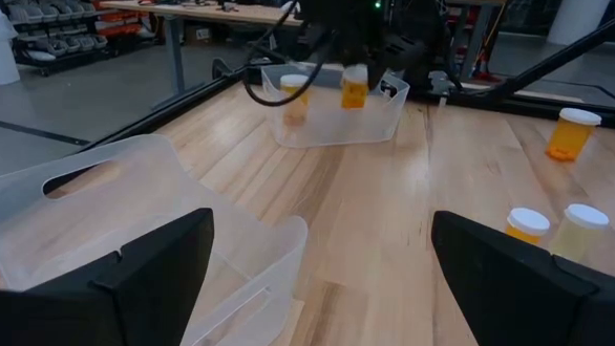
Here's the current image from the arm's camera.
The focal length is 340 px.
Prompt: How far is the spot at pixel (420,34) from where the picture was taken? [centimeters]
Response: About 59.7 centimeters.

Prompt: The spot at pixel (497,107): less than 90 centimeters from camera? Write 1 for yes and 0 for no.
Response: 1

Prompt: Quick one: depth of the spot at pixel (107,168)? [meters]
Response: The camera is 0.382 meters from the spot at pixel (107,168).

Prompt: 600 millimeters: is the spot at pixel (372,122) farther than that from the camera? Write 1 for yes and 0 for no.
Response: 0

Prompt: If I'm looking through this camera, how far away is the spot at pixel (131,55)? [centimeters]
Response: The spot at pixel (131,55) sits about 417.5 centimeters away.

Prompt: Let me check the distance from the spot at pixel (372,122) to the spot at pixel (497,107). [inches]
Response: It's about 12.7 inches.

